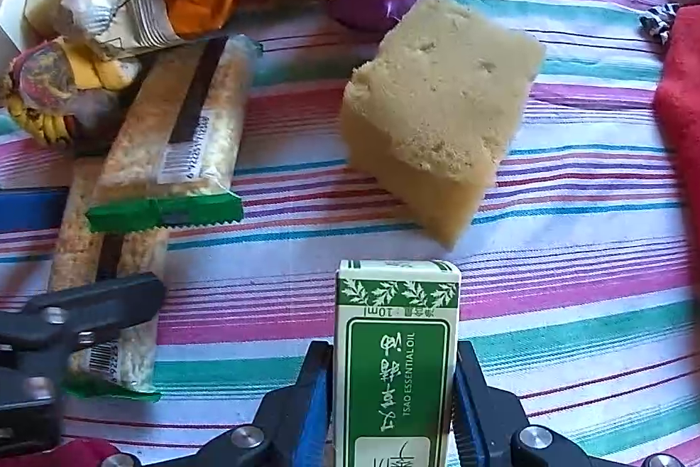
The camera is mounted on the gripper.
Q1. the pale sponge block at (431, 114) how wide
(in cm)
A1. 5.8 cm

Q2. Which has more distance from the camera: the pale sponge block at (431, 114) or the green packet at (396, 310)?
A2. The pale sponge block

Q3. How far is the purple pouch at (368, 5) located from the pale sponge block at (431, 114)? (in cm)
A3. 6.9 cm

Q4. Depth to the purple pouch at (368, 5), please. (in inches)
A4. 6.6 in

